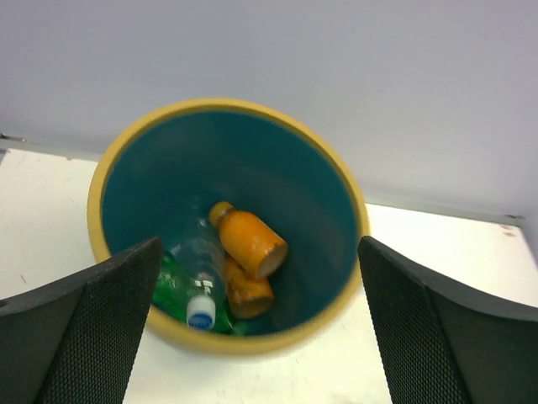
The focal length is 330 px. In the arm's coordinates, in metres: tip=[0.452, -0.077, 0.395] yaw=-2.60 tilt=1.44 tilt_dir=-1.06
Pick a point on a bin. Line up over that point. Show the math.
Bin: pixel (311, 189)
Going straight down, the gripper lands at: (189, 370)
Gap right in the picture ≈ 0.095 m
Gap up in the picture ≈ 0.159 m
Picture right, in the arm's axes = (cos(yaw), sin(yaw)) = (cos(-2.60), sin(-2.60)) = (-0.857, -0.516)
Picture up, in the arm's axes = (-sin(yaw), cos(yaw)) = (0.516, -0.857)
Move = gap right × picture right + gap up × picture up = 0.095 × (-0.857, -0.516) + 0.159 × (0.516, -0.857) = (0.001, -0.185) m
New position = tip + move = (0.452, -0.077) + (0.001, -0.185) = (0.453, -0.262) m
Distance to move = √(0.001² + (-0.185)²) = 0.185 m
Lined up already (within 0.02 m)? 0.185 ≥ 0.02, so no
